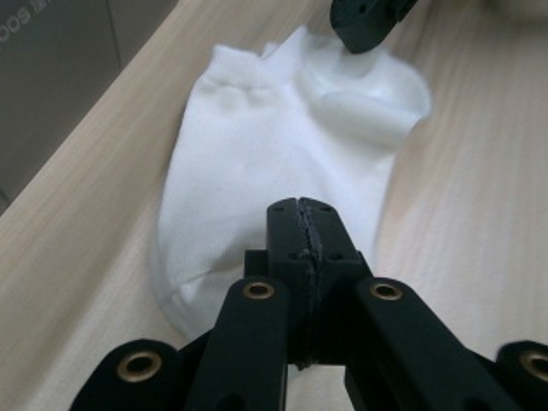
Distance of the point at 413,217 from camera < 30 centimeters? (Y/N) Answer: Y
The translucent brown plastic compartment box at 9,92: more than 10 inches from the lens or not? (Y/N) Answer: N
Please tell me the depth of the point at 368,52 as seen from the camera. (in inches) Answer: approx. 6.4 inches
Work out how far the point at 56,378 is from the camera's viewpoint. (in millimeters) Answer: approx. 114 millimeters
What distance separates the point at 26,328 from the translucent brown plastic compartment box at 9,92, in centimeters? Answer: approx. 7.4 centimeters
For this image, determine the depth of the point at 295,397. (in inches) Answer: approx. 4.8 inches
